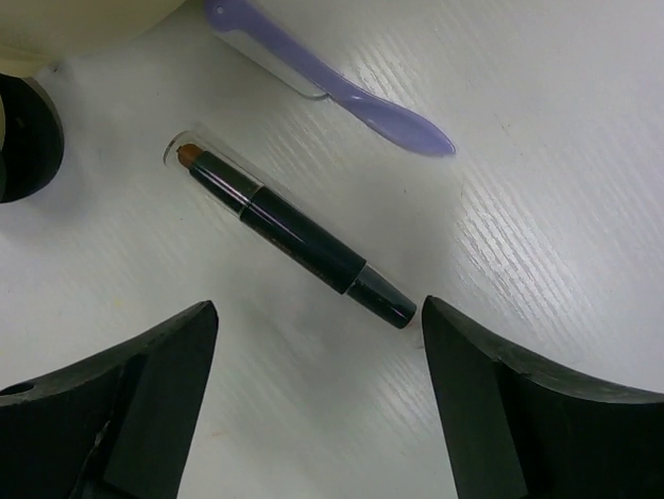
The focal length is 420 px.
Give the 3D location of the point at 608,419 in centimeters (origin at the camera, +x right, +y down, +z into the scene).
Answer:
(3.3, 2.0, 4.9)

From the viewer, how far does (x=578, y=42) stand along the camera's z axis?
14.7 centimetres

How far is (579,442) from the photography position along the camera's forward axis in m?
0.06

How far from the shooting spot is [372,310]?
0.547ft

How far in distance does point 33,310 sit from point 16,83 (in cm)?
10.1

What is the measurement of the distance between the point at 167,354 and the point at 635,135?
0.17 metres

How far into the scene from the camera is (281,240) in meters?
0.16

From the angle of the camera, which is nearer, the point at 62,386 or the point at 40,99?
the point at 62,386

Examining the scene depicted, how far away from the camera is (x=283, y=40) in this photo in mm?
156

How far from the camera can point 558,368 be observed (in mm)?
84

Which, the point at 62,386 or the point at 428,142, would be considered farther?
the point at 428,142

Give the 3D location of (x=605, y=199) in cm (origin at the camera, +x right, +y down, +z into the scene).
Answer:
(10.3, -1.9, 15.6)

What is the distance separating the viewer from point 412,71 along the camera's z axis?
0.506 feet

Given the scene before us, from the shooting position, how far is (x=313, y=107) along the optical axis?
161mm

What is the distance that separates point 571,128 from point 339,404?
14.5 cm

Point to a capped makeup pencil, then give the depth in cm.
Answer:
(294, 237), 16.1 cm

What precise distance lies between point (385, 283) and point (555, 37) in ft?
0.35
